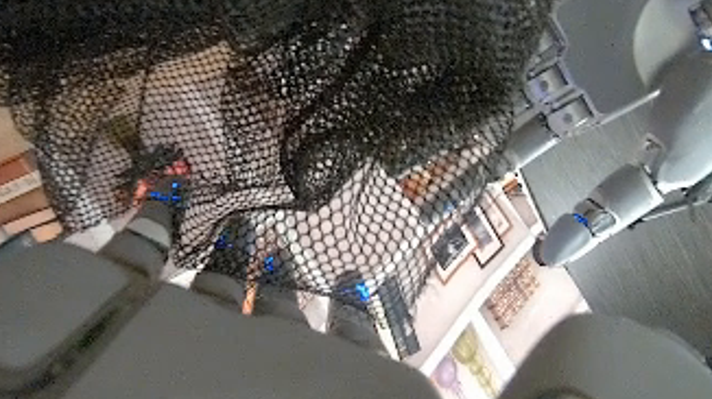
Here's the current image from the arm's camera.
Camera-to-spot at pixel (x=691, y=177) range in cm? Just the number.
Answer:
23.8
Camera-to-spot at pixel (x=632, y=20) range in cm? Just the number.
Answer:
24.0
Camera-to-spot at pixel (x=592, y=280) range in cm? Just the number.
Answer:
200.2
Camera-to-spot at pixel (x=658, y=62) range in cm? Just the number.
Answer:
24.2
Camera-to-spot at pixel (x=12, y=177) range in cm? Just the number.
Answer:
44.0
